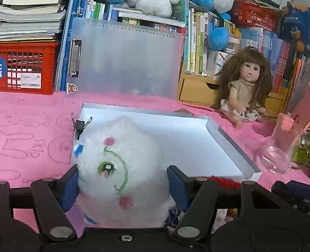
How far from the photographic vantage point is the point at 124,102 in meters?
0.567

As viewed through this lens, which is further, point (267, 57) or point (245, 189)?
point (267, 57)

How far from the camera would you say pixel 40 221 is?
6.1cm

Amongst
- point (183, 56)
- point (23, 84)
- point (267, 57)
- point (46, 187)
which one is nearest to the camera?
point (46, 187)

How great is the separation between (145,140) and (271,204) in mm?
95

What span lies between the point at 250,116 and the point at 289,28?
19.56 inches

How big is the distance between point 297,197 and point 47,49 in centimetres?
58.6

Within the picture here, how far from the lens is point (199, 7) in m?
0.637

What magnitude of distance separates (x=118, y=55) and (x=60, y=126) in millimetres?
267

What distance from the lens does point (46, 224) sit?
0.196ft

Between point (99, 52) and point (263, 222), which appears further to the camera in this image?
point (99, 52)

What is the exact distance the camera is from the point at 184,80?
0.666 m

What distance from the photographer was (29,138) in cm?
33.0

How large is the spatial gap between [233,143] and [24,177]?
0.377 metres

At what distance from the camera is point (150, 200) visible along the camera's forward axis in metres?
0.133

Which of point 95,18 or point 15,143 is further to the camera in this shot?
point 95,18

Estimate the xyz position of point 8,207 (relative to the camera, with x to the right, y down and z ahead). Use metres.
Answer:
(-0.053, 0.031, 0.062)

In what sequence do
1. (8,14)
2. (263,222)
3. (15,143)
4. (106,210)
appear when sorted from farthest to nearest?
(8,14) > (15,143) > (106,210) > (263,222)

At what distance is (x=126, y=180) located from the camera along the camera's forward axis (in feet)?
0.428

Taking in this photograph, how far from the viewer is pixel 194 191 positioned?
0.108 meters

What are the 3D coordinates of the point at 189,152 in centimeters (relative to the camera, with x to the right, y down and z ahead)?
(6.7, 5.1, 41.0)

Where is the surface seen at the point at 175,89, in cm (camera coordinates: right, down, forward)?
(6.2, -10.7, 63.7)

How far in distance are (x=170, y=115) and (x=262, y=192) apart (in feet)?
1.372
